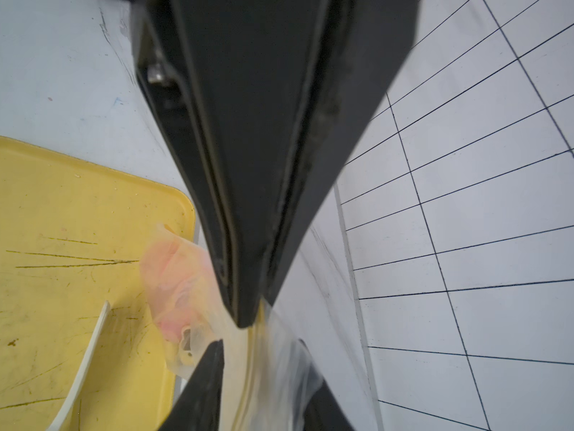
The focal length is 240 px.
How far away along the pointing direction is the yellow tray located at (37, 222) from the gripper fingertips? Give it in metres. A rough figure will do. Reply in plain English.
Around 0.14 metres forward.

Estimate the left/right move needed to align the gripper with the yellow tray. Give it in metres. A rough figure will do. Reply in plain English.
Estimate: 0.21 metres left.

